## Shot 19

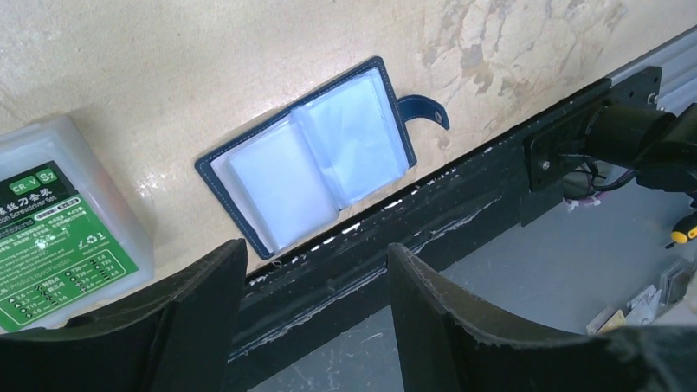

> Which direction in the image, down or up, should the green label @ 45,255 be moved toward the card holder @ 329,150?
Up.
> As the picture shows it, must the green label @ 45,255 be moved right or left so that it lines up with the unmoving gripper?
Right.
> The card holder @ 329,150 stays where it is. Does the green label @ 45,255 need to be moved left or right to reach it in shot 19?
Right.
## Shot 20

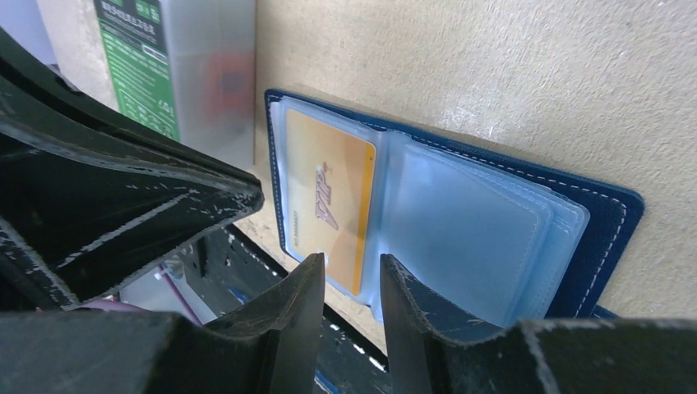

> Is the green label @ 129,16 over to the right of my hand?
No.
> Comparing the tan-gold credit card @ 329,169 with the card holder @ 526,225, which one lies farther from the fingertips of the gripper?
The card holder.
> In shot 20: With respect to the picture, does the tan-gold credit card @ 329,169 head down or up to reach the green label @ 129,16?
Up.
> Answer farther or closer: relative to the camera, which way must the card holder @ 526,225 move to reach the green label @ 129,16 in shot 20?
Farther.
